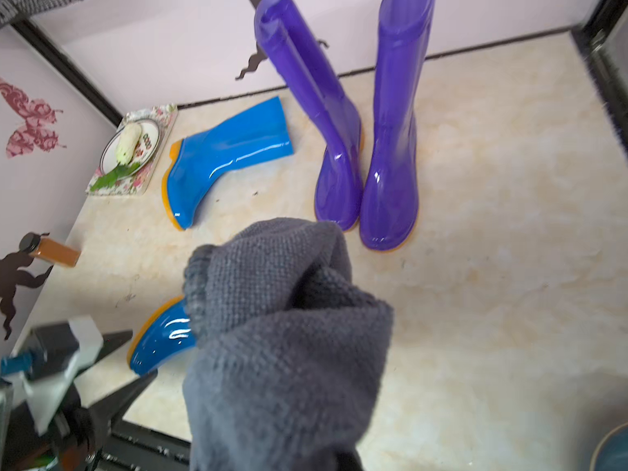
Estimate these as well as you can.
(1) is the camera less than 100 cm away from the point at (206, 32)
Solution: Yes
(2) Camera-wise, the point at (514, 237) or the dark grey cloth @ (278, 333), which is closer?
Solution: The dark grey cloth @ (278, 333)
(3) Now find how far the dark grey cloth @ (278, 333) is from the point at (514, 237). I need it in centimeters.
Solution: 47.2 cm
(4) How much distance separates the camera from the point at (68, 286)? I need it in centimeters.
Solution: 58.5 cm
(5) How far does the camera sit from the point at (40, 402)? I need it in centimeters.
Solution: 20.5 cm
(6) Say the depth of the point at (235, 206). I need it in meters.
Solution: 0.571 m
